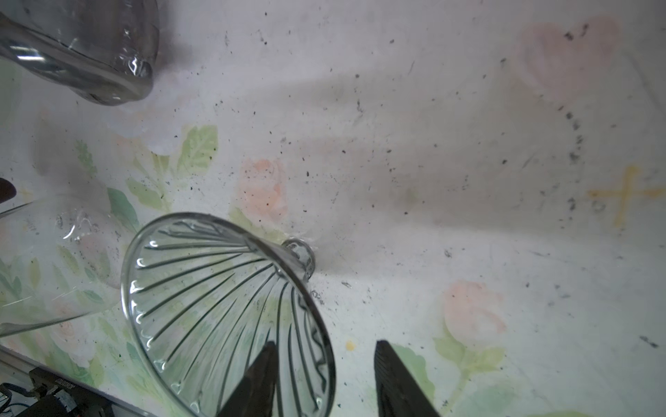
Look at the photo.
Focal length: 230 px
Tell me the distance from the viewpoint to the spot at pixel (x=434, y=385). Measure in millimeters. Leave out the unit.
165
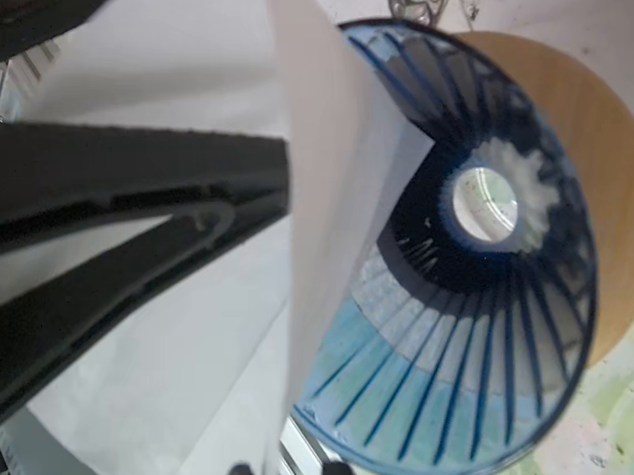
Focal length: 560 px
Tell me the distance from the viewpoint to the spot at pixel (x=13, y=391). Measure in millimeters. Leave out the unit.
92
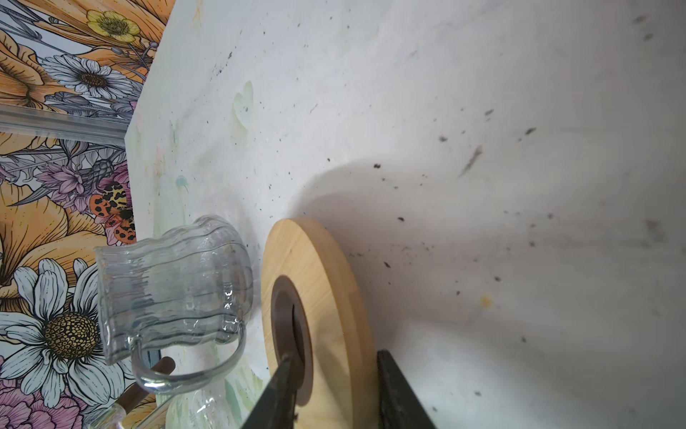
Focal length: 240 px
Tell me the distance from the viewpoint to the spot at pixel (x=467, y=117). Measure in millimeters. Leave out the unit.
91
